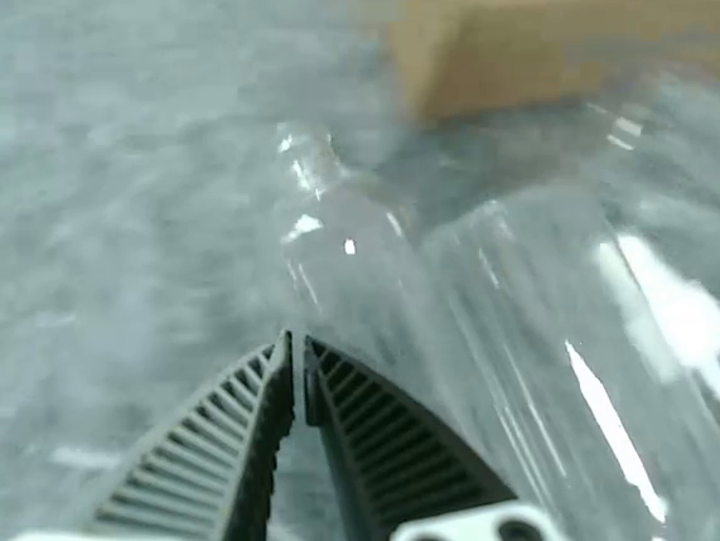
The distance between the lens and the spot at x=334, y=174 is 166 millimeters.
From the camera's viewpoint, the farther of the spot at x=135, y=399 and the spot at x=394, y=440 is the spot at x=135, y=399.
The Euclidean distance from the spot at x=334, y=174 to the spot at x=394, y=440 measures 88 millimeters.
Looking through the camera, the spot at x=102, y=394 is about 146 millimeters away.
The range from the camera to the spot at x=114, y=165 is 161 millimeters.
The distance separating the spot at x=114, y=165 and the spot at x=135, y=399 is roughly 65 millimeters.
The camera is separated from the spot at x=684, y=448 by 150 millimeters.
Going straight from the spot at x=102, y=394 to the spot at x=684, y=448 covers 153 millimeters.
